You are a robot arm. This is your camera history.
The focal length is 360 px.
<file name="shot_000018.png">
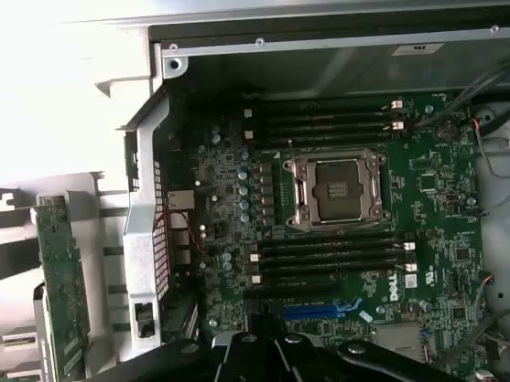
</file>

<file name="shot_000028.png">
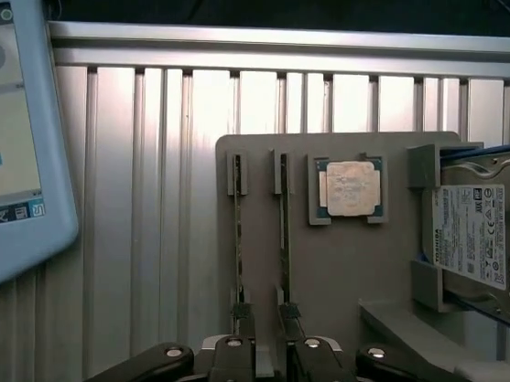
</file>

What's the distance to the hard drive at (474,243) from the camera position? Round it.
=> 0.24 m
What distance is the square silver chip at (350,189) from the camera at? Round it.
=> 0.29 m
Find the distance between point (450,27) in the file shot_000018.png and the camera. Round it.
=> 0.22 m
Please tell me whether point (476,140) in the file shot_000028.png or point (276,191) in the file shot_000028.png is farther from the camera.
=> point (476,140) in the file shot_000028.png
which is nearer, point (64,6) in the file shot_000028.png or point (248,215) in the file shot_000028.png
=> point (248,215) in the file shot_000028.png
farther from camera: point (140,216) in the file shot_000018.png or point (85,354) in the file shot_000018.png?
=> point (85,354) in the file shot_000018.png
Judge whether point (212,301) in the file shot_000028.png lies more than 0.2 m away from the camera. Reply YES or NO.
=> YES
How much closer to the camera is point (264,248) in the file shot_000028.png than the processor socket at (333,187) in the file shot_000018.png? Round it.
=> 0.06 m
